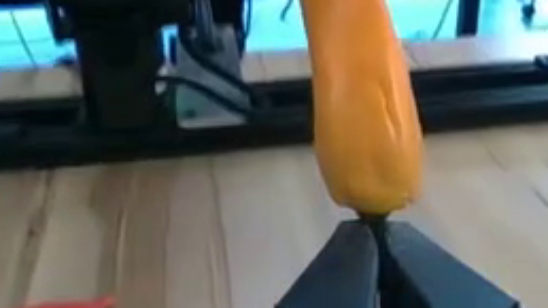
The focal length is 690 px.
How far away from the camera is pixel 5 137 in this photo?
45.5 cm

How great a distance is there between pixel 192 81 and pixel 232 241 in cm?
14.6

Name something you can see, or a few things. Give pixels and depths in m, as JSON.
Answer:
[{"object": "orange pepper", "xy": [347, 52], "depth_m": 0.111}]

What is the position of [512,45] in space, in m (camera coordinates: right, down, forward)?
(0.216, -0.098, 0.607)

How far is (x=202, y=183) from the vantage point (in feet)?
1.437

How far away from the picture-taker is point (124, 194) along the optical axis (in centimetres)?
43.1

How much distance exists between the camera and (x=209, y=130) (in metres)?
0.468

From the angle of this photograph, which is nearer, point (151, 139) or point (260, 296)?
point (260, 296)

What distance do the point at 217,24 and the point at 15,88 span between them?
0.586ft

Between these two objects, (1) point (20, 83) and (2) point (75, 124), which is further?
(1) point (20, 83)

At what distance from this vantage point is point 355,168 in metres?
0.106

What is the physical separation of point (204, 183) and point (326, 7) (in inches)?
12.97

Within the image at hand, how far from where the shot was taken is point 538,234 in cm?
38.0

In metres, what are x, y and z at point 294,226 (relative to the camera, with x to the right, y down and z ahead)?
(0.012, 0.041, 0.395)

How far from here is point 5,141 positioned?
1.491 ft

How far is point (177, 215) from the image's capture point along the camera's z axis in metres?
0.408

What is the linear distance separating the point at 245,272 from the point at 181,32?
11.07 inches

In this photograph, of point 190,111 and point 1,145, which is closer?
point 1,145
